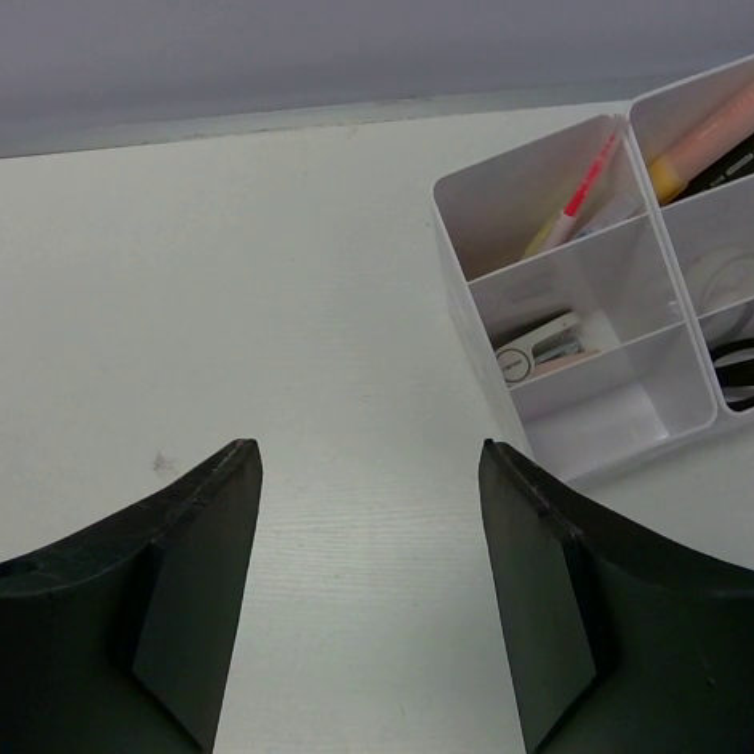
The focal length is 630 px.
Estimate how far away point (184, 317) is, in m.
0.447
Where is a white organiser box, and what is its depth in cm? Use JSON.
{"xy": [647, 394], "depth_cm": 37.3}
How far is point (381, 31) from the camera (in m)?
0.439
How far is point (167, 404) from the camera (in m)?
0.429
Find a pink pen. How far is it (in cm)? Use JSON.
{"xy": [565, 224], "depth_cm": 32.5}
